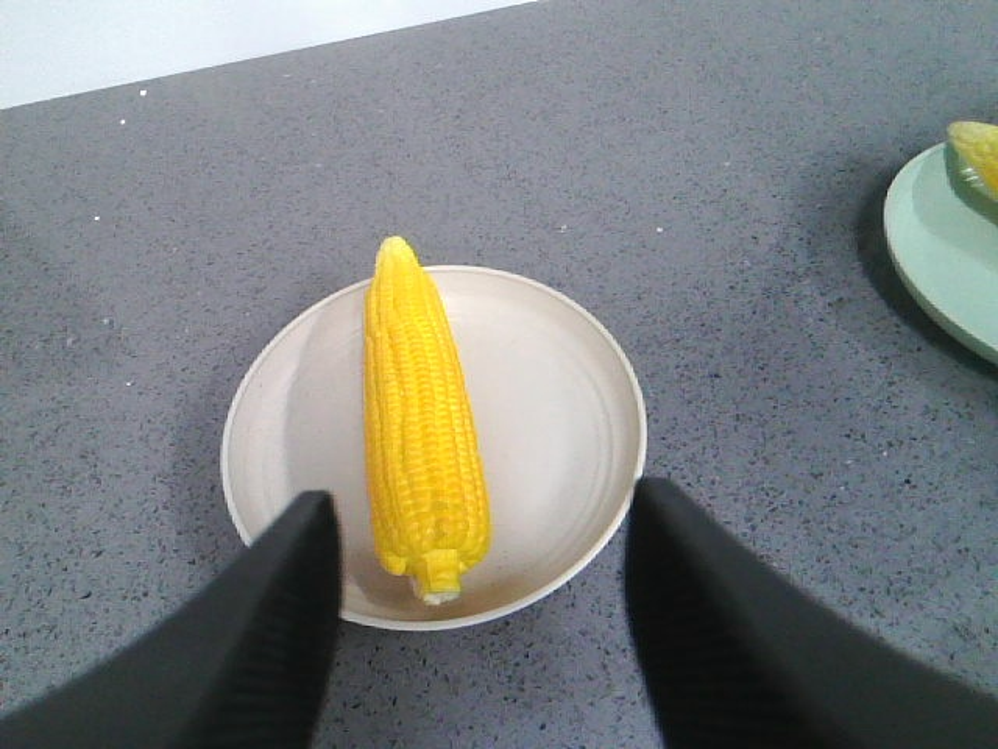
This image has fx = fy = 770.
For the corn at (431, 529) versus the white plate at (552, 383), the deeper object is the white plate.
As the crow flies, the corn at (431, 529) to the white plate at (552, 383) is 0.11m.
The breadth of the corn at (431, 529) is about 0.05m.
